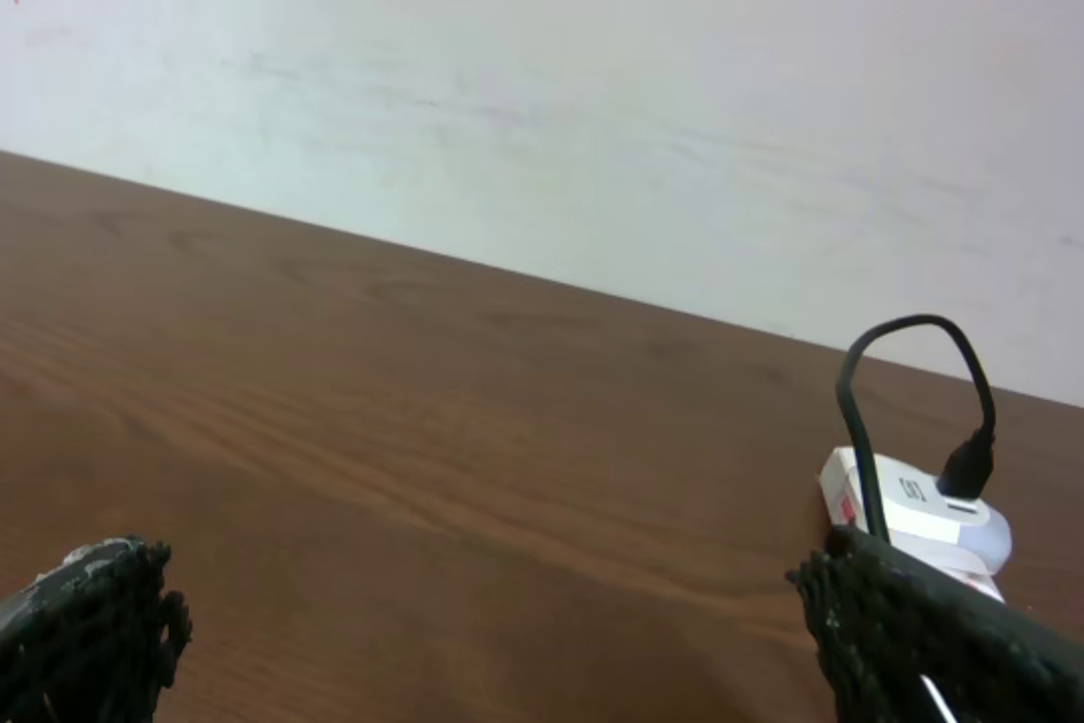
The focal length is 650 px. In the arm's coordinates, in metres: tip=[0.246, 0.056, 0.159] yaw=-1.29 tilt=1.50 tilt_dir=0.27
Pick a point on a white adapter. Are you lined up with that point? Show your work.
White adapter: at (948, 531)
Going straight down, the gripper lands: below the picture
Offset right in the picture ≈ 0.240 m
Offset up in the picture ≈ 0.165 m
Picture right, in the arm's axes = (cos(yaw), sin(yaw)) = (cos(-1.29), sin(-1.29)) = (0.277, -0.961)
Picture up, in the arm's axes = (-sin(yaw), cos(yaw)) = (0.961, 0.277)
Move = offset right * picture right + offset up * picture up = 0.240 * (0.277, -0.961) + 0.165 * (0.961, 0.277) = (0.225, -0.185) m
Goal = tip + move = (0.246, 0.056) + (0.225, -0.185) = (0.471, -0.129) m
Distance to move = sqrt(0.225^2 + (-0.185)^2) = 0.291 m
Lined up (within 0.02 m)? 0.291 >= 0.02, so no
